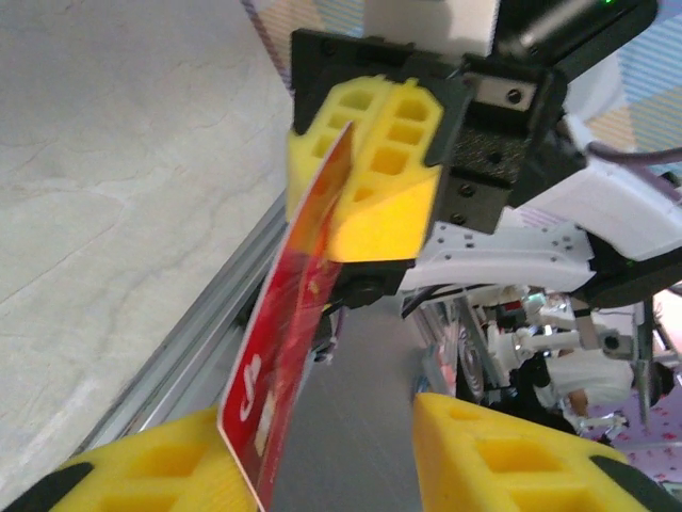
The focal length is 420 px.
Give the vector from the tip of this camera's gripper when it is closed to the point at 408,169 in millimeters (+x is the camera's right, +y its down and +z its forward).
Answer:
(21, -61, 29)

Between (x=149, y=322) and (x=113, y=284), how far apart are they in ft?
0.134

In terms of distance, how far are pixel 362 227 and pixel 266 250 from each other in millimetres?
374

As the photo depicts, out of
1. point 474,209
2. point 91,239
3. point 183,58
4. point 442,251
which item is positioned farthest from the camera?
point 183,58

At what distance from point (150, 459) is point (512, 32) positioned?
223 mm

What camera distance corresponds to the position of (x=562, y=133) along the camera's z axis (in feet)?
0.953

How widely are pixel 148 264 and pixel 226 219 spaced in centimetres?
11.5

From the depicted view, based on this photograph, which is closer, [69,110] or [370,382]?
[69,110]

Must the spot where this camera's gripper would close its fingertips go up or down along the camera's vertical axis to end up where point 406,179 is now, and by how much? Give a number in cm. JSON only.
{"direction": "up", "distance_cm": 5.7}

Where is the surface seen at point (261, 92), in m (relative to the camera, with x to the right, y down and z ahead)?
(-0.100, -0.226, 0.571)

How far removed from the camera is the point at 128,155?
348mm

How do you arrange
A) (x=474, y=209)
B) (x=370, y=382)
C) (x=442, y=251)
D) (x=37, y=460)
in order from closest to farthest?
(x=474, y=209), (x=37, y=460), (x=442, y=251), (x=370, y=382)

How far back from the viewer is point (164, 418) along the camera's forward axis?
316 mm

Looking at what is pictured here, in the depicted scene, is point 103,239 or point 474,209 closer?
point 474,209

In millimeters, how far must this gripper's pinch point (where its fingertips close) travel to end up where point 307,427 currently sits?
411

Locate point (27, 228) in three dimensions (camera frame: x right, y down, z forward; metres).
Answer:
(-0.197, -0.018, 0.265)

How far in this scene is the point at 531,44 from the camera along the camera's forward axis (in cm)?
19.9

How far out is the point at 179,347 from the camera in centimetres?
34.5

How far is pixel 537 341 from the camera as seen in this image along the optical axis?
4.557 feet

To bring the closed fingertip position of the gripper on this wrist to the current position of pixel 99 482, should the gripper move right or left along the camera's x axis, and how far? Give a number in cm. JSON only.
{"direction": "left", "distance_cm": 3.4}

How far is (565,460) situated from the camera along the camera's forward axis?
0.202 feet

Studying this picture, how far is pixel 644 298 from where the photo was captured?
0.406m

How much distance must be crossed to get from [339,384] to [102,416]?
1.056 feet

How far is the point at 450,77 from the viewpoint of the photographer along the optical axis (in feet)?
0.475

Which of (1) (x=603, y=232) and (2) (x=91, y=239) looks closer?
(2) (x=91, y=239)

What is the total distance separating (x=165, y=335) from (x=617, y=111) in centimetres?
64.5

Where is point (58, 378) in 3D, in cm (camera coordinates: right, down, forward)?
(-17.3, 7.5, 25.8)
